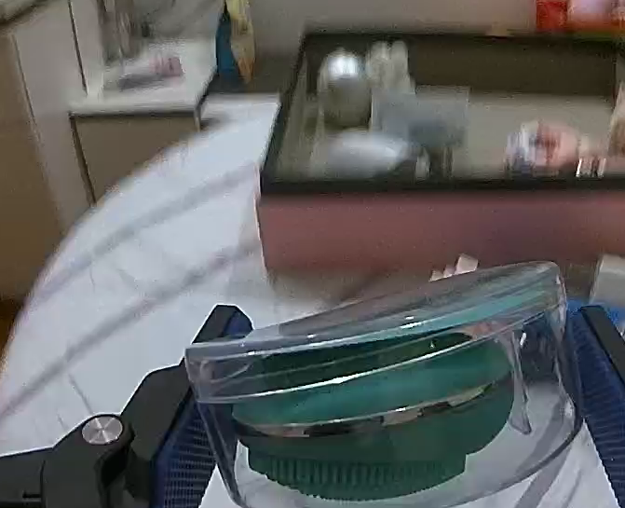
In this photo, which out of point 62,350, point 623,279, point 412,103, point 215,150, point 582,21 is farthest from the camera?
point 582,21

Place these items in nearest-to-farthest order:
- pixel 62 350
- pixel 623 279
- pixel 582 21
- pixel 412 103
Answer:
pixel 623 279, pixel 62 350, pixel 412 103, pixel 582 21

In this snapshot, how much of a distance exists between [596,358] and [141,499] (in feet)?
0.257

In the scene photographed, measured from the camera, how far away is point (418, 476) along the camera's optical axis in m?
0.089

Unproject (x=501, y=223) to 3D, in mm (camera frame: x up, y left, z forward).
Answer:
(14, -94, 275)

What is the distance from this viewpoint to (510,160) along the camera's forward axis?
34.0 centimetres

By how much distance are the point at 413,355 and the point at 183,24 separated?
4.730ft

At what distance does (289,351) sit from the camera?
0.091 metres

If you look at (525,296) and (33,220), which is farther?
(33,220)

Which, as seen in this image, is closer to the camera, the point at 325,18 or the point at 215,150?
the point at 215,150

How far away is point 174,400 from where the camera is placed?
0.092 m

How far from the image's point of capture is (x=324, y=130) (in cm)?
41.6

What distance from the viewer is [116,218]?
34.5 centimetres

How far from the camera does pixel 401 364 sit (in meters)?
0.093

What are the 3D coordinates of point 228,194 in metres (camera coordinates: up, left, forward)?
(0.037, 0.054, 0.362)

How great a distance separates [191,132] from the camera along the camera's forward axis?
3.751ft

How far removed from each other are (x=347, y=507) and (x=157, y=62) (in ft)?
4.262

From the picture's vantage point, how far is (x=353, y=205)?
0.904 ft

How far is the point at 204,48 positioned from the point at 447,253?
3.963 ft

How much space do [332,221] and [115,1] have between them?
119.3cm

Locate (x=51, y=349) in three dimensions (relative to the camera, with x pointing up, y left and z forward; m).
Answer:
(-0.050, 0.130, 0.262)

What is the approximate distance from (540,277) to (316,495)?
0.186 ft

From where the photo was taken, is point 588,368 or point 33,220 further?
point 33,220
